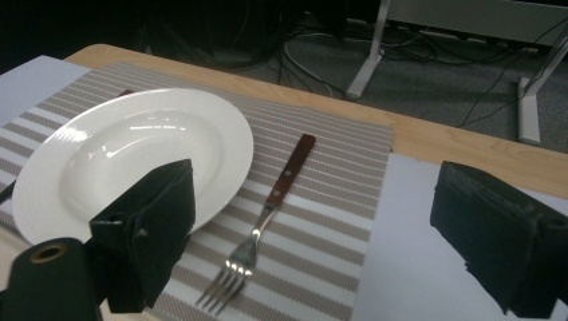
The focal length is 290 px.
Is the camera more than 20 inches away from the fork at (264,216)?

No

Is the camera more than 25 inches away from the placemat at (322,221)?

No

Is the camera more than 6 inches away from the surface at (145,183)?

No

Is the camera more than 5.9 inches away from the surface at (141,94)?

Yes

Is the camera more than 100 inches away from the surface at (441,91)?

No

Is the camera more than 4.1 inches away from the surface at (275,260)?

Yes

Which lies at the greater depth: the surface at (306,114) or the surface at (118,211)?

The surface at (306,114)

For this image, determine the depth of the surface at (559,137).

48 inches

